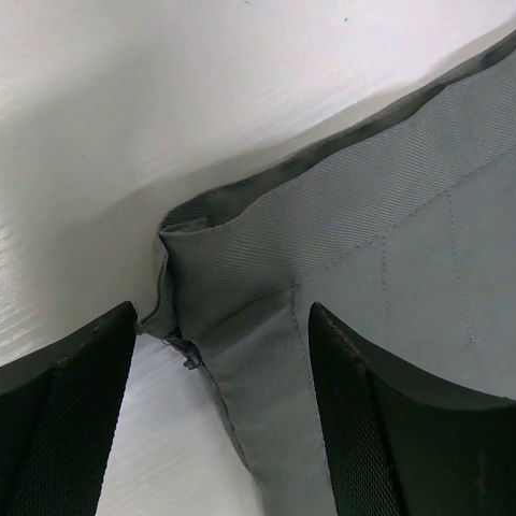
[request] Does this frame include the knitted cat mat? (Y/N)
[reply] N
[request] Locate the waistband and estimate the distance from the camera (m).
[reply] (344, 204), 0.161 m
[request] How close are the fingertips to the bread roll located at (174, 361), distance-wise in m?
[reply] not visible
